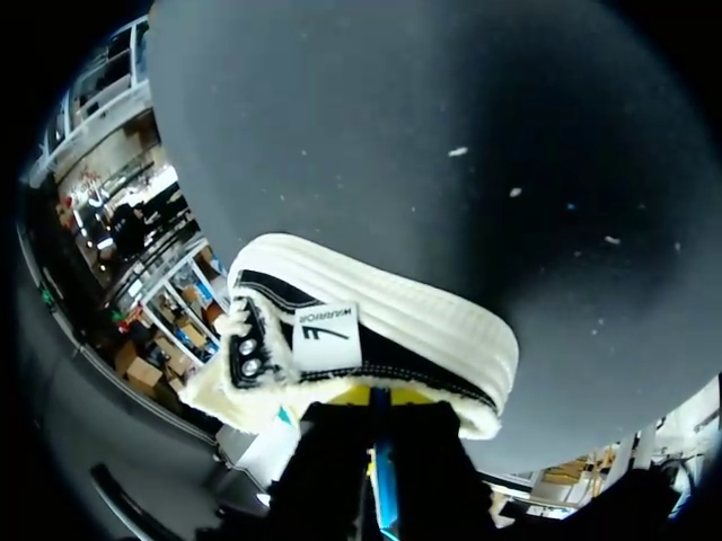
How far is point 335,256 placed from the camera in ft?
0.485

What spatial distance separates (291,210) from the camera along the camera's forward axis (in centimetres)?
14.7

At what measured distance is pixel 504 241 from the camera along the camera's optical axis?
80 mm

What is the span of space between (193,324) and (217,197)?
2980 mm

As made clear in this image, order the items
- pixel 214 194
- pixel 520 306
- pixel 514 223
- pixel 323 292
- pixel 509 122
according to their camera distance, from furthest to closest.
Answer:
1. pixel 214 194
2. pixel 323 292
3. pixel 520 306
4. pixel 514 223
5. pixel 509 122

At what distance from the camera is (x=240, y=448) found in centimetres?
298.7

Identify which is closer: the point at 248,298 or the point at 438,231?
the point at 438,231

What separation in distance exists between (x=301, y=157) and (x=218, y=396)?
17.4 centimetres

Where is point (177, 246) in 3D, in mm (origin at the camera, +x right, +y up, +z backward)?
(-2406, 507, -2084)

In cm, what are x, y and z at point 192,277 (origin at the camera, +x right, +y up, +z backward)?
(-204.4, 11.4, -204.8)

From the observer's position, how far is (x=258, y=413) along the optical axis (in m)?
0.153

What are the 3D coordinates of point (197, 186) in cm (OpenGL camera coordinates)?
(-24.4, 13.9, -23.3)

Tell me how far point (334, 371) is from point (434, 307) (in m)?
0.057

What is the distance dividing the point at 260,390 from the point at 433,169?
120mm

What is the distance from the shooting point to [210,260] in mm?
2232

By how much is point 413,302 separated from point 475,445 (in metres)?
0.335

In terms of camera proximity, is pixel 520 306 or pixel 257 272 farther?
pixel 257 272

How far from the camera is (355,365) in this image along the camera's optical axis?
0.345ft

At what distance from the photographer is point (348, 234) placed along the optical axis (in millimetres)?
132

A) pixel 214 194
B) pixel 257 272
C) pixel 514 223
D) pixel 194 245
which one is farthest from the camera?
pixel 194 245

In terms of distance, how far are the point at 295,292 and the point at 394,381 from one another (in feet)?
0.262

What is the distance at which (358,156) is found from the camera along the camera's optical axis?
0.299 ft

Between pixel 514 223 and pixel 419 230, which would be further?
pixel 419 230
